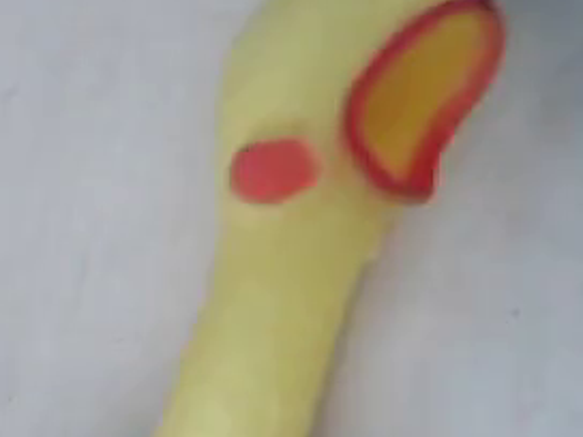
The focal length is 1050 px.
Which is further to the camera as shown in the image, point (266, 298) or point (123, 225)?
point (123, 225)

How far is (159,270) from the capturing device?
0.214 m

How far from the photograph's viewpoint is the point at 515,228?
7.78 inches

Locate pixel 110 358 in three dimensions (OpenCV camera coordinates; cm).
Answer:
(-3.7, 2.9, 21.3)

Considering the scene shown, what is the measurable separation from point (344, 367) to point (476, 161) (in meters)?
0.047

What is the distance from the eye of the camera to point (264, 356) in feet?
0.567

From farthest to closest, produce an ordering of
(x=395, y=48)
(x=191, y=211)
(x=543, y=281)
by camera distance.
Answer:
(x=191, y=211)
(x=543, y=281)
(x=395, y=48)

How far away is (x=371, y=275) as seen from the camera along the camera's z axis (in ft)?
0.666

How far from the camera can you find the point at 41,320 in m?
0.219

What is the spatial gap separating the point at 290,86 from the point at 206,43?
0.051 m

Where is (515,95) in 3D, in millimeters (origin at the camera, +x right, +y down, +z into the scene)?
(42, -23, 203)

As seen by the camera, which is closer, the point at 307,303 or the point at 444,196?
the point at 307,303

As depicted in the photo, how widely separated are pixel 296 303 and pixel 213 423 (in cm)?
2.4

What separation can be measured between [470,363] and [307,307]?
3.9cm

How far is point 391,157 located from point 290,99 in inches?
0.80

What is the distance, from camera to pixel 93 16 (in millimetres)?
230

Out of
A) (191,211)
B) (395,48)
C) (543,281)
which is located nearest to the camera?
(395,48)

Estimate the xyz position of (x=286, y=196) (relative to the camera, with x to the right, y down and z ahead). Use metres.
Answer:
(-0.001, -0.004, 0.170)

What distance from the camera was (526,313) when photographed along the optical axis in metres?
0.194

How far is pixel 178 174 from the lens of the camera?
21.7 centimetres

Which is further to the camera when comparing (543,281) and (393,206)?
(543,281)

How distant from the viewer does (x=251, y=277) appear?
0.572ft

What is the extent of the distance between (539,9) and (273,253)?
7.5 centimetres
